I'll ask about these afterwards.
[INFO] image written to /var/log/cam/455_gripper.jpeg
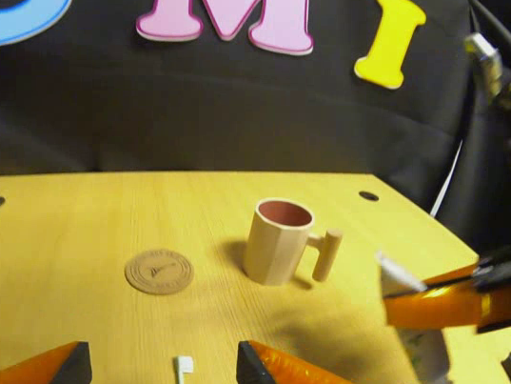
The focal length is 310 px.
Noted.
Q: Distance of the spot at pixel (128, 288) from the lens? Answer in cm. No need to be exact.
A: 34 centimeters
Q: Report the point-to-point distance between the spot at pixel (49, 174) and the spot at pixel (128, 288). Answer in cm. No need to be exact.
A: 41 centimeters
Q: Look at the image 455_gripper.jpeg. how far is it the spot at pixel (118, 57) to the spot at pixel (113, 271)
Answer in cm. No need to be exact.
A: 41 centimeters
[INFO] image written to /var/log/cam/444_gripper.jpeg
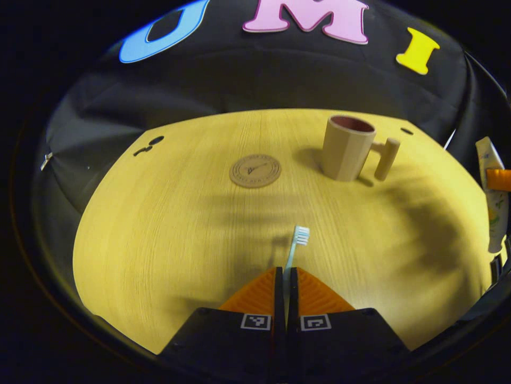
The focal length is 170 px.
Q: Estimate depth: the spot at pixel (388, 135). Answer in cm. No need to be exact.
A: 36 centimeters
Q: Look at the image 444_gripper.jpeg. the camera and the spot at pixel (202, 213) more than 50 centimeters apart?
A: nope
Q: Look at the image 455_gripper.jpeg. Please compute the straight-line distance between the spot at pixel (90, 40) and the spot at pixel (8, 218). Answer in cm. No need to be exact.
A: 39 centimeters
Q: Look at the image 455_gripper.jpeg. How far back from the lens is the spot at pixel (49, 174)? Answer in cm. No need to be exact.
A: 56 centimeters
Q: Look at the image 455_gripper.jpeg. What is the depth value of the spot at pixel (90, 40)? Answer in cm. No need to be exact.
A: 41 centimeters
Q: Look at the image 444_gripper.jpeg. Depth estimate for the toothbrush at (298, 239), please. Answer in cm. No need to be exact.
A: 16 centimeters
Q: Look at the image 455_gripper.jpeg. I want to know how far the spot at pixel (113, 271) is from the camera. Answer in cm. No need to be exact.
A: 36 centimeters
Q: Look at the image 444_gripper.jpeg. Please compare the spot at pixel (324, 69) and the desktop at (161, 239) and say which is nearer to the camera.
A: the desktop at (161, 239)
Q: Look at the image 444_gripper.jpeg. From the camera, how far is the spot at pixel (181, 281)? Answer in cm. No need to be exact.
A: 18 centimeters
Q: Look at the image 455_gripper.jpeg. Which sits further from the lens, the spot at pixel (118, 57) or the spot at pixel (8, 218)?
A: the spot at pixel (118, 57)
